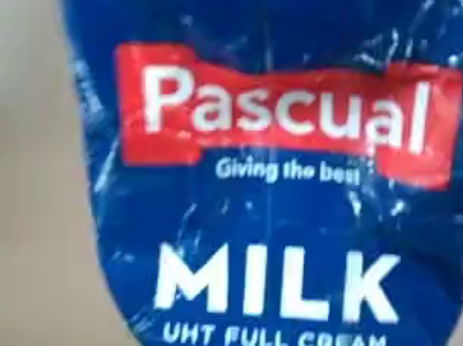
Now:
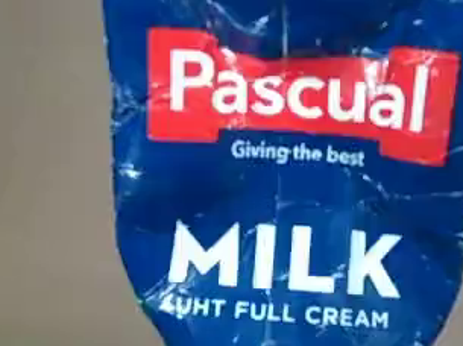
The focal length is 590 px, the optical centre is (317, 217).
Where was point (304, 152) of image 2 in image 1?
moved
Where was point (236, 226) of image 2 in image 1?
moved
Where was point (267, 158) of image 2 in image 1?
moved
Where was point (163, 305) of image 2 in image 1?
moved
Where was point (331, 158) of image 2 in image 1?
moved
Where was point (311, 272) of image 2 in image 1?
moved
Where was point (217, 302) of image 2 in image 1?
moved
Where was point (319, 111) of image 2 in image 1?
moved
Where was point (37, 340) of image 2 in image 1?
[52, 335]
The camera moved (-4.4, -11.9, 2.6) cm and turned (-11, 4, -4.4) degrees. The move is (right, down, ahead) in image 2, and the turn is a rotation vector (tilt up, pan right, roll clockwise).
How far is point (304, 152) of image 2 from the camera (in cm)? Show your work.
In image 1: it moved, so can't triangulate
Depth by eye ≈ 9.2 cm
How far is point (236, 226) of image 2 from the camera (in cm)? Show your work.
In image 1: it moved, so can't triangulate
Depth by eye ≈ 9.6 cm
